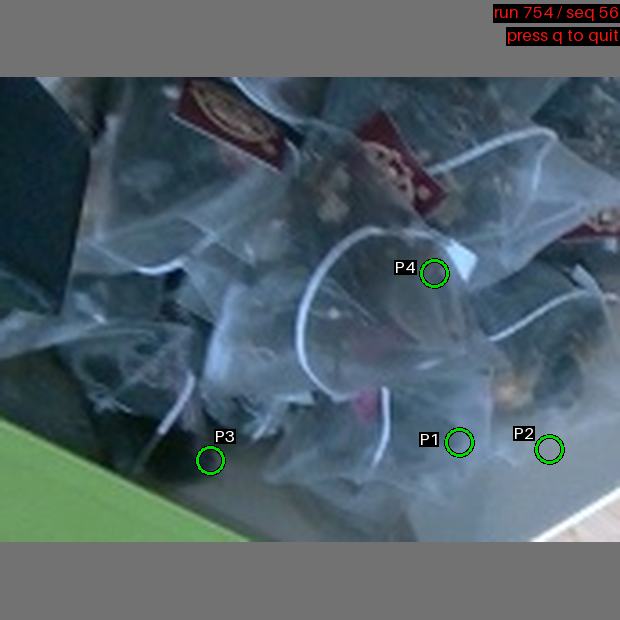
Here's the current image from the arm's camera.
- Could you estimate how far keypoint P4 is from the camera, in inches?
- roughly 5.4 in
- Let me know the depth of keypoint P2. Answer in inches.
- roughly 7.2 in
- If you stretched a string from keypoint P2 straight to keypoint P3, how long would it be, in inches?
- roughly 3.2 in
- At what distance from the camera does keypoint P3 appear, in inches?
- roughly 7.6 in
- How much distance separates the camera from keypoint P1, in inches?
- roughly 7.4 in
